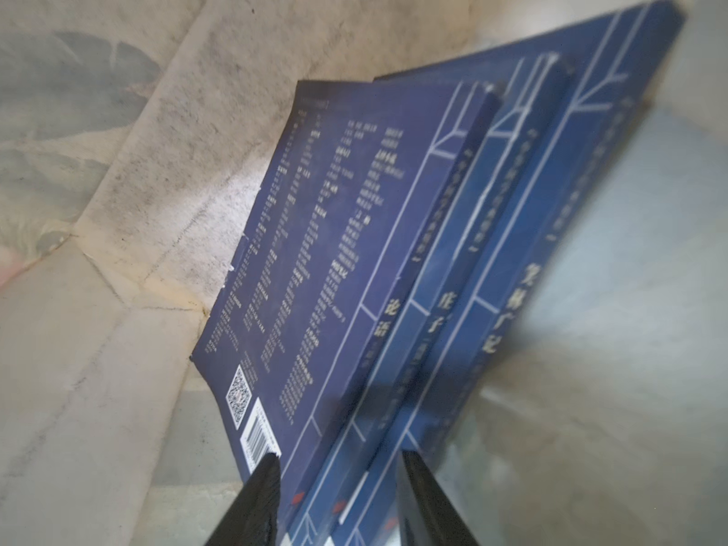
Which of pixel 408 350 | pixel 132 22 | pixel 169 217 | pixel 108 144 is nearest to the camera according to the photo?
pixel 408 350

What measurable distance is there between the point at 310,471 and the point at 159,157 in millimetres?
176

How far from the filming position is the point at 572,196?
8.7 cm

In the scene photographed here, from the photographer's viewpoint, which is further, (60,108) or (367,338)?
(60,108)

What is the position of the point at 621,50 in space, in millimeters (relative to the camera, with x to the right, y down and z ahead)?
(62, -50, 81)

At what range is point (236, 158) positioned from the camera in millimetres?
179

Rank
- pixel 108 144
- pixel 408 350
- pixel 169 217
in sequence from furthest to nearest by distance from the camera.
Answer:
pixel 169 217 → pixel 108 144 → pixel 408 350

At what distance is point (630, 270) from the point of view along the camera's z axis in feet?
0.303

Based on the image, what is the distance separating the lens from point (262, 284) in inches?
6.48

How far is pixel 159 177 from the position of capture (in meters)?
0.174

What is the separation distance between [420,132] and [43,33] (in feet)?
0.516

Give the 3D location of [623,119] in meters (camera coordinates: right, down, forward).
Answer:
(0.063, -0.035, 0.082)

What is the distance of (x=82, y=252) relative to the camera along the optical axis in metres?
0.174

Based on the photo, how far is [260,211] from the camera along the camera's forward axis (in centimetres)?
17.6

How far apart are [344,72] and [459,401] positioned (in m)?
0.162

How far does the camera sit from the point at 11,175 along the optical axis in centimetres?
14.1

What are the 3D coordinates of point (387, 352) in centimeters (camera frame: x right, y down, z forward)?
(0.8, 2.9, 11.7)

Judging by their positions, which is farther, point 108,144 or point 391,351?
point 108,144

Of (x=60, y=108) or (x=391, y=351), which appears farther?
(x=60, y=108)

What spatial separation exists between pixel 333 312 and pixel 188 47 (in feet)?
0.475

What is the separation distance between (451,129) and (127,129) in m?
0.172

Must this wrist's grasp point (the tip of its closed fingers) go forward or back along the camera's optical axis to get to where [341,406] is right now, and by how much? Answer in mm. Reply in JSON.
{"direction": "forward", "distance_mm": 30}

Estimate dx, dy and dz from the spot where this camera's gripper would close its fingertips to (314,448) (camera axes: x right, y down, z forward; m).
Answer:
(-0.014, 0.014, 0.030)

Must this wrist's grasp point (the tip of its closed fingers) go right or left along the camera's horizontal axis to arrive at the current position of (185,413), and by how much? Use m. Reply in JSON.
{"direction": "left", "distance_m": 0.100}

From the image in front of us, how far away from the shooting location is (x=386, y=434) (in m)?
0.116

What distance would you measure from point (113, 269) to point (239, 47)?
14.5 centimetres

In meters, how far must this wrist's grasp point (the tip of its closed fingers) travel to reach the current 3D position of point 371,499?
0.030
